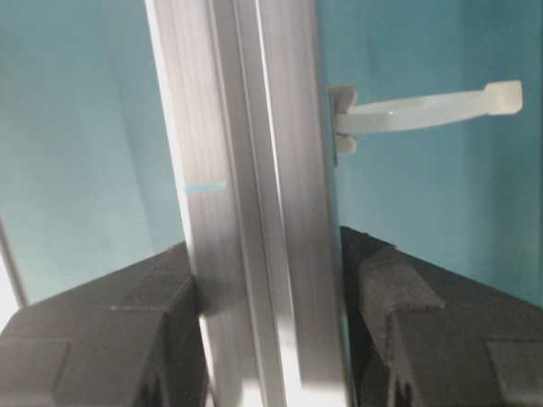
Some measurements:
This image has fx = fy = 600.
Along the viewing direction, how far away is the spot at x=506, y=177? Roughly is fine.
Seen from the camera, the spot at x=506, y=177 lies at a depth of 49 cm.
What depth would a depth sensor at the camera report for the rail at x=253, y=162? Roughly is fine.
Relative to the camera, the rail at x=253, y=162 sits at a depth of 12 cm.
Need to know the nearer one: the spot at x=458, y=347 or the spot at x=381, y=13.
Looking at the spot at x=458, y=347 and the spot at x=381, y=13, what sits nearer the lens is the spot at x=458, y=347.
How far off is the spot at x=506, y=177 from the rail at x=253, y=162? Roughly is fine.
As the crow flies, the rail at x=253, y=162 to the spot at x=506, y=177 is 42 cm.
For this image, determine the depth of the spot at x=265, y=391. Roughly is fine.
The spot at x=265, y=391 lies at roughly 13 cm from the camera.
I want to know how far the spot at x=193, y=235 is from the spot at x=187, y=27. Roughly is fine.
The vector from the spot at x=193, y=235 to the spot at x=187, y=27 has a length of 4 cm.
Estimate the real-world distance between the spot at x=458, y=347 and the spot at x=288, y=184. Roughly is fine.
Taking depth into account, the spot at x=458, y=347 and the spot at x=288, y=184 are 5 cm apart.
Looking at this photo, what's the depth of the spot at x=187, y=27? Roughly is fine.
The range from the camera to the spot at x=187, y=27 is 11 cm.
